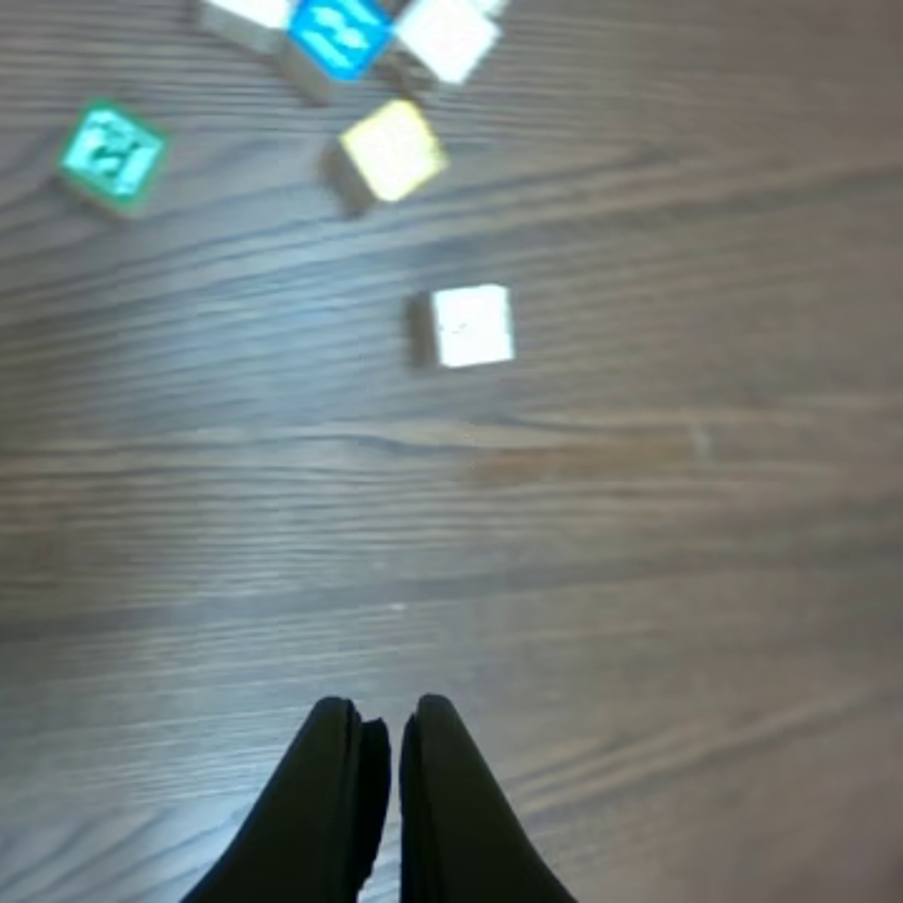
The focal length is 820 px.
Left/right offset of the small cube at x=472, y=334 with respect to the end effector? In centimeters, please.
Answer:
Right 4.5 cm
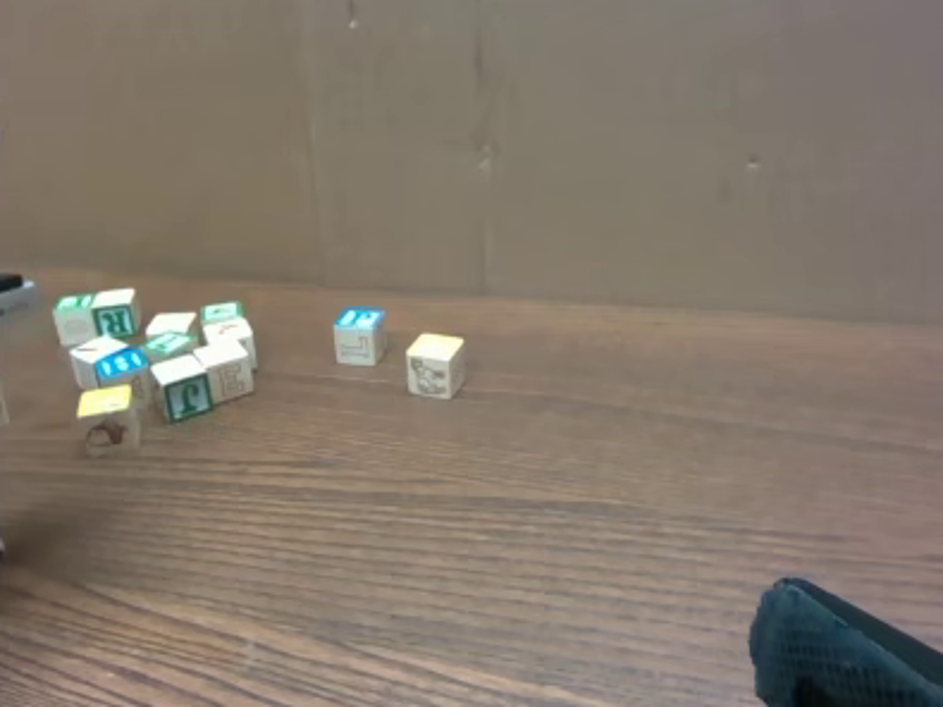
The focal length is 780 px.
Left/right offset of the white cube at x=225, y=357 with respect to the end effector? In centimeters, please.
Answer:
Left 10.8 cm
